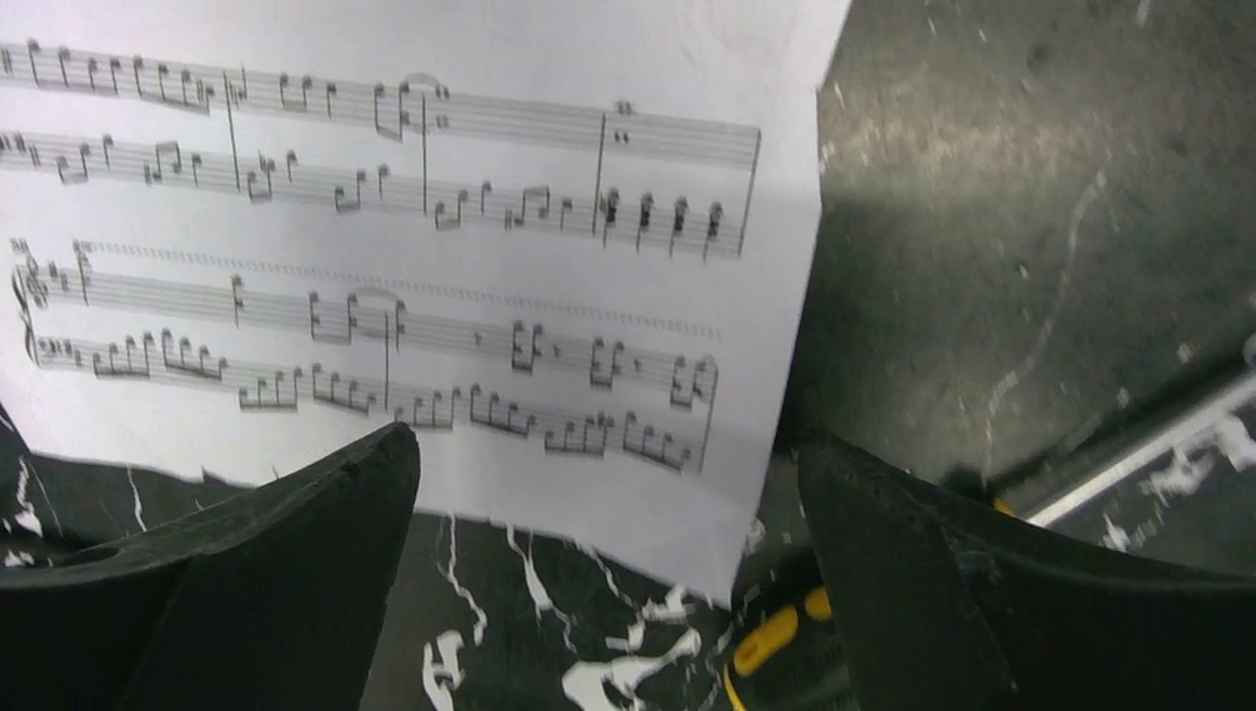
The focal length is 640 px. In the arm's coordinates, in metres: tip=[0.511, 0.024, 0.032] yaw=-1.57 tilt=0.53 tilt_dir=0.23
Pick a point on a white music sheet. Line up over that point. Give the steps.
White music sheet: pixel (415, 222)
Where the gripper would land: (613, 413)
Offset right in the picture ~ -0.047 m
Offset up in the picture ~ 0.047 m
Picture right, in the arm's axes = (cos(yaw), sin(yaw)) = (cos(-1.57), sin(-1.57)) = (0.001, -1.000)
Picture up, in the arm's axes = (-sin(yaw), cos(yaw)) = (1.000, 0.001)
Move = offset right * picture right + offset up * picture up = -0.047 * (0.001, -1.000) + 0.047 * (1.000, 0.001) = (0.047, 0.047) m
Goal = tip + move = (0.511, 0.024) + (0.047, 0.047) = (0.558, 0.071) m
Length of the move = sqrt(0.047**2 + 0.047**2) = 0.066 m
Lined up before moving (within 0.02 m)? 0.066 >= 0.02, so no
